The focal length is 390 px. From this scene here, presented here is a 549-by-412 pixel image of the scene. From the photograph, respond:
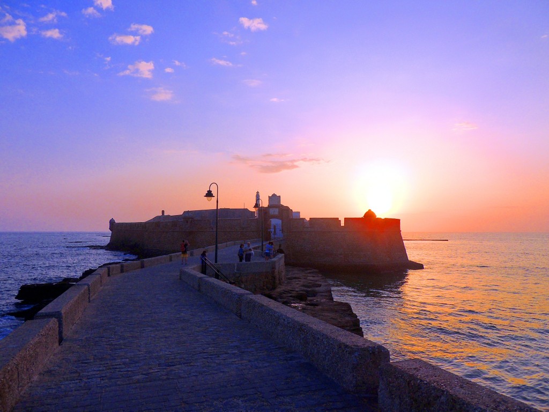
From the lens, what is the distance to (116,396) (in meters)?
3.92

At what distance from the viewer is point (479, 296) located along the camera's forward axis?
28922 millimetres

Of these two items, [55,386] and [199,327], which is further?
[199,327]

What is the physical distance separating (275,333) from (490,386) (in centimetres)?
930

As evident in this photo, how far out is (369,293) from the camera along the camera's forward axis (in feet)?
90.8

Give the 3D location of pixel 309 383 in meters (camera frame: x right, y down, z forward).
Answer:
(0.38, 1.90, 4.12)

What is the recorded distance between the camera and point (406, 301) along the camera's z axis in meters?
24.6

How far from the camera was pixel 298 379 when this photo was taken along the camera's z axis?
4.25m

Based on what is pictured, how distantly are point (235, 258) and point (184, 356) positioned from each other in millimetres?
18437

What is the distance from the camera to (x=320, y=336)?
457 cm

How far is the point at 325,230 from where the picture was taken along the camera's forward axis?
129 feet

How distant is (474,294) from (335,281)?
10662 mm

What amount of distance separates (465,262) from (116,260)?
172 ft

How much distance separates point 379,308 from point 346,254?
661 inches

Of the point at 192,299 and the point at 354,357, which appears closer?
the point at 354,357

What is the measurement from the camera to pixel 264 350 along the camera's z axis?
5414 millimetres

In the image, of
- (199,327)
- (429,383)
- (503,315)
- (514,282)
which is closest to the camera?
(429,383)

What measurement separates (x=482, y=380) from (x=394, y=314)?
8840mm

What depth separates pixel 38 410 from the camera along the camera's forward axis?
3.59 m

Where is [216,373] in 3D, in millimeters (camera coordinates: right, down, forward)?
(-684, 1963, 4535)

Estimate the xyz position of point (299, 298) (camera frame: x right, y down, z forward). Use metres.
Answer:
(1.25, 4.60, 19.31)

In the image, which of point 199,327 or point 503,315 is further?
point 503,315

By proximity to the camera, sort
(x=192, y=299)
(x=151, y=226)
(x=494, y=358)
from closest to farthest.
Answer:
1. (x=192, y=299)
2. (x=494, y=358)
3. (x=151, y=226)
